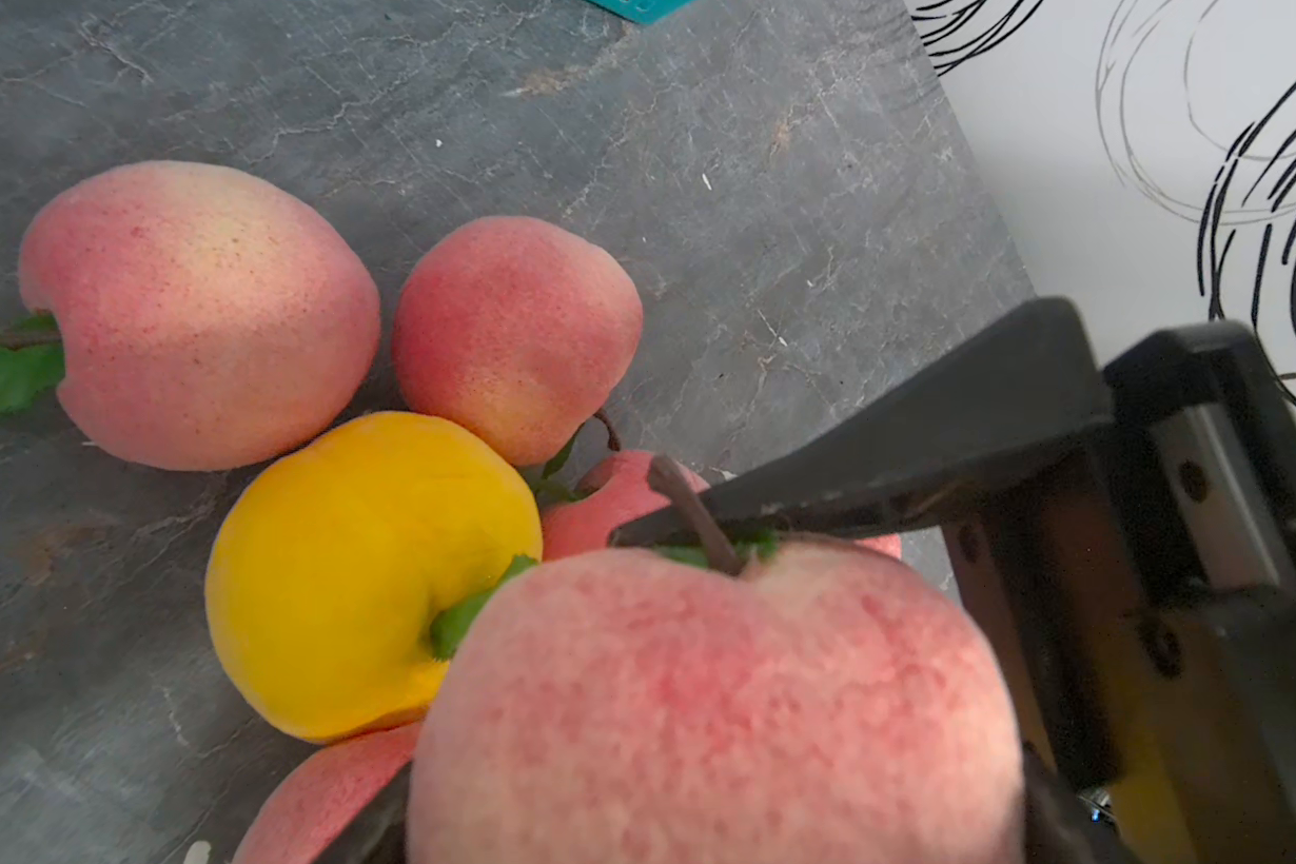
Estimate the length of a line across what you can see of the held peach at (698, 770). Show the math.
Physical size ≈ 6.7 cm
Endpoints: (411, 770), (1020, 770)
Size in pixels = 1020 - 411 = 609 px
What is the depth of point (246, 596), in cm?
15.8
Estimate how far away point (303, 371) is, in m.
0.173
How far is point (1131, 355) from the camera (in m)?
0.112
